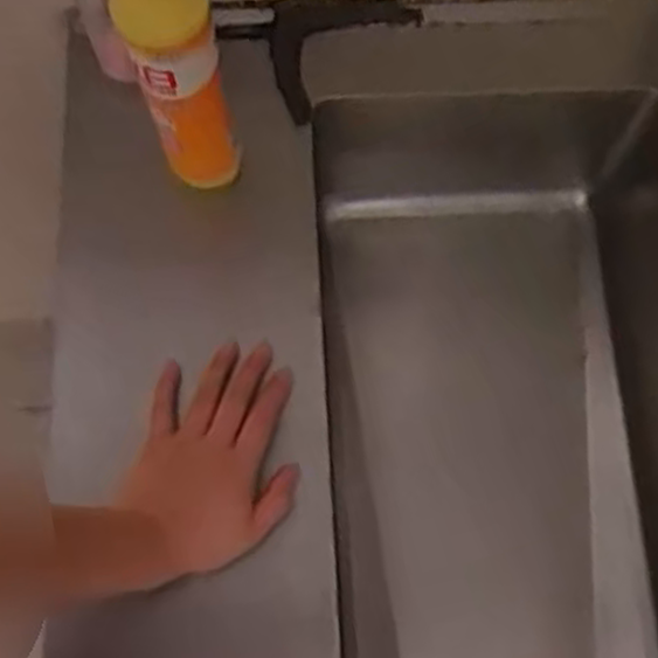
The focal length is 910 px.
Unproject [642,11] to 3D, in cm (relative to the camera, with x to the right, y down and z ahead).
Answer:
(26.7, -27.1, 76.9)

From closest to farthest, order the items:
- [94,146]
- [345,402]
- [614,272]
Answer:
[94,146], [614,272], [345,402]

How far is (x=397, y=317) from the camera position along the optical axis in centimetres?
103.0

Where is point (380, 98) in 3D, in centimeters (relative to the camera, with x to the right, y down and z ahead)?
(4.3, -19.4, 76.8)

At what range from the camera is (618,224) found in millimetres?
925

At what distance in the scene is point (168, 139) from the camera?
691 millimetres

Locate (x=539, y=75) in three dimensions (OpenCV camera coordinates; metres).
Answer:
(0.192, -0.232, 0.828)

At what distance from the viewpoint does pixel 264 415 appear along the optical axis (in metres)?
0.672

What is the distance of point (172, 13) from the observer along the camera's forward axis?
0.549 metres

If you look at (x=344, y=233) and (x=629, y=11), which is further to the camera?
(x=344, y=233)

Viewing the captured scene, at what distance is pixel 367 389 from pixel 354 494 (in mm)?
122

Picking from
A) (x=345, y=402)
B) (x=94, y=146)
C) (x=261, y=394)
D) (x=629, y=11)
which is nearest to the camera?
(x=261, y=394)

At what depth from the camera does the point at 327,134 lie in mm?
829

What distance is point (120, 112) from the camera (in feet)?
2.670

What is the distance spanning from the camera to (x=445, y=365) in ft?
3.385

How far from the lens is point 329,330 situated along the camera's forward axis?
1058 millimetres

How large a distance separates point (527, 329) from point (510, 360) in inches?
1.62

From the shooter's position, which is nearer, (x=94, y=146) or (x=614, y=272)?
(x=94, y=146)

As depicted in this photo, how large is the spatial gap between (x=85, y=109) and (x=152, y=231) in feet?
0.506

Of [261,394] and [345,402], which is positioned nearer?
[261,394]

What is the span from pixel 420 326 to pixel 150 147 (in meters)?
0.362

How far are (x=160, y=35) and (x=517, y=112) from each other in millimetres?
364

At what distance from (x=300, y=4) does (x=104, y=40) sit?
0.161 meters
